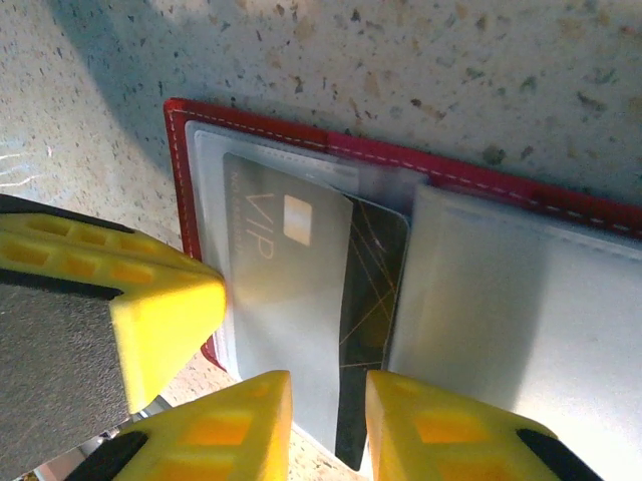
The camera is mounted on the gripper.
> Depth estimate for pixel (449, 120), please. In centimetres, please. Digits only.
7.1
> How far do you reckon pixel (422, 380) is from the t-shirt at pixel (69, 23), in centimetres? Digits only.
No t-shirt visible
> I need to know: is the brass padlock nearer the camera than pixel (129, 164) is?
Not in frame
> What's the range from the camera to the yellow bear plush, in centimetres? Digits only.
Not found
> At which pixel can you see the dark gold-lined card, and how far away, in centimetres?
(373, 291), 8.8cm
